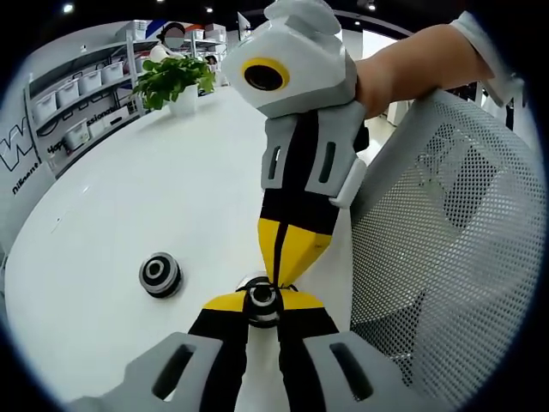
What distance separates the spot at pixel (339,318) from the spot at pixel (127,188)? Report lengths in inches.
15.0 inches
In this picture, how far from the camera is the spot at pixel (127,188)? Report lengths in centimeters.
26.3 centimeters
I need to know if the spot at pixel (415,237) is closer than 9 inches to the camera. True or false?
true
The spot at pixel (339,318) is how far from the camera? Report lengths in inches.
4.8 inches
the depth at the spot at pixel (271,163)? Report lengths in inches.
5.4 inches
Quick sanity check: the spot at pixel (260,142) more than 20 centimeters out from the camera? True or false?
true
